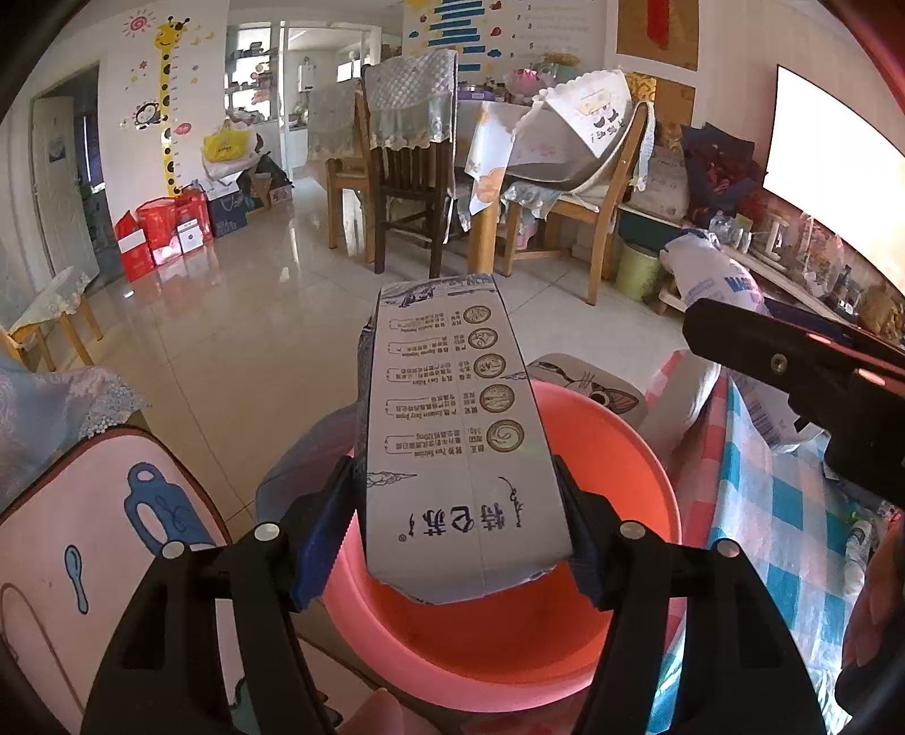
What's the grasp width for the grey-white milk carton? About 2.1 inches.
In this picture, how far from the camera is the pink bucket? About 8.9 inches.
